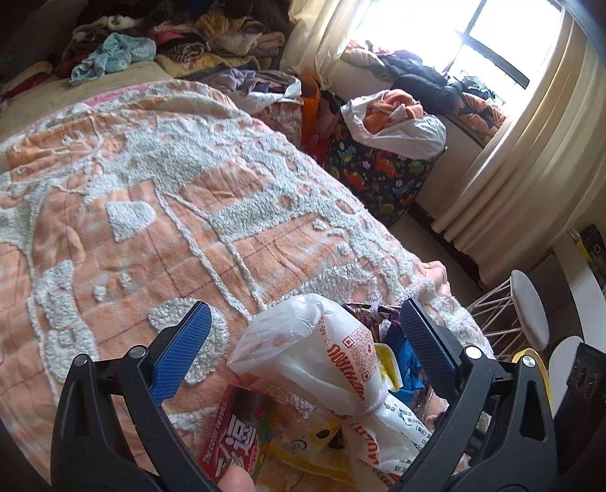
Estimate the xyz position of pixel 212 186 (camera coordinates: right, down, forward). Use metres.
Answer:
(-0.094, -0.057, 0.227)

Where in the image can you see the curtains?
(504,159)

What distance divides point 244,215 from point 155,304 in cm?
11.3

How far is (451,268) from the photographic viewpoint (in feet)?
3.89

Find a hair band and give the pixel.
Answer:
[377,404]

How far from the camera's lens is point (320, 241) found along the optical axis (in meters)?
0.22

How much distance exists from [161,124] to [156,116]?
37 mm

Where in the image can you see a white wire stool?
[523, 314]

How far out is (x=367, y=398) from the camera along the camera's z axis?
0.09 m

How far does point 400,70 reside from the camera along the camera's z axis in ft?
3.31

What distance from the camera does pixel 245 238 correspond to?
194mm

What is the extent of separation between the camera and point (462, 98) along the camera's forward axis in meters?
0.88

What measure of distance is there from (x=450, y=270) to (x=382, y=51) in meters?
1.57

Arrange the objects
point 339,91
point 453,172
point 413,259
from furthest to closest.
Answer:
point 339,91 > point 453,172 > point 413,259

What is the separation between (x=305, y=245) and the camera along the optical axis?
210 millimetres

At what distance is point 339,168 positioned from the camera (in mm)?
1078

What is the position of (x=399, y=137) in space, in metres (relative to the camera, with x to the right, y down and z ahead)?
(0.381, -0.410, 0.804)

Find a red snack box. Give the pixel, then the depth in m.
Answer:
[235,435], 0.083 m

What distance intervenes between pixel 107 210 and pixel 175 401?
17.3 cm

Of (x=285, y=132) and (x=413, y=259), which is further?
(x=285, y=132)

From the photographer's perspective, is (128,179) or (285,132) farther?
(285,132)
